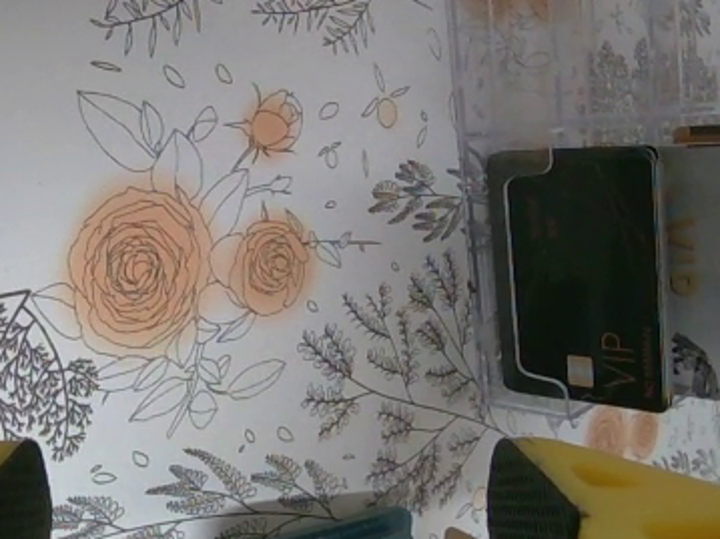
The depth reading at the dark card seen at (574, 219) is 260 mm.
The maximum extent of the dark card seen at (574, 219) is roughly 87 mm.
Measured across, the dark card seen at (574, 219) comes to 53 mm.
